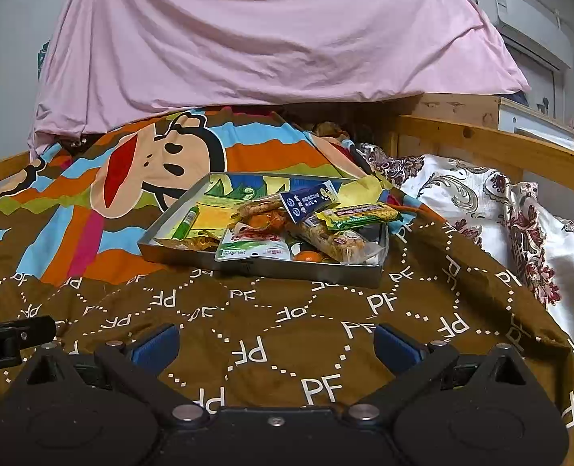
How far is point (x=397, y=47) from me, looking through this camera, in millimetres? 636 millimetres from the camera.
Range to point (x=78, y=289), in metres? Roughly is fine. I'd estimate 0.31 metres.
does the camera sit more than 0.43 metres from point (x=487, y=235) No.
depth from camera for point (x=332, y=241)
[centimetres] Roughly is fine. Maybe 35 centimetres.
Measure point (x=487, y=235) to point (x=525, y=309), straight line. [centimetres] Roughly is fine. About 15 centimetres, straight-line.
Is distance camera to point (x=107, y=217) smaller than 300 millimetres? No.
